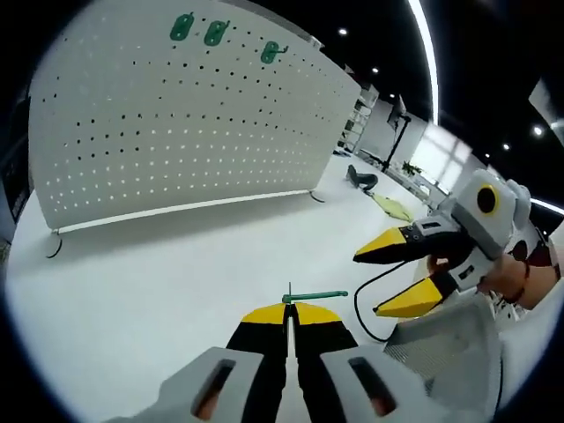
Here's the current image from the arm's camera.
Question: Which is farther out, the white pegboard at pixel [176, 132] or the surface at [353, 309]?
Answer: The surface at [353, 309]

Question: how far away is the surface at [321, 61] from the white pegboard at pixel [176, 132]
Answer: 31.4 cm

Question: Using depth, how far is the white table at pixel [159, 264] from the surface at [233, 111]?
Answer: 26.6 cm

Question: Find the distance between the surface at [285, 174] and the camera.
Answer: 46.1 cm

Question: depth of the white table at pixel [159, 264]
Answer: 21.4 cm

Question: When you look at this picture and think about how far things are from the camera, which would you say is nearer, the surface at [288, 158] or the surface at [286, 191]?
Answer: The surface at [288, 158]

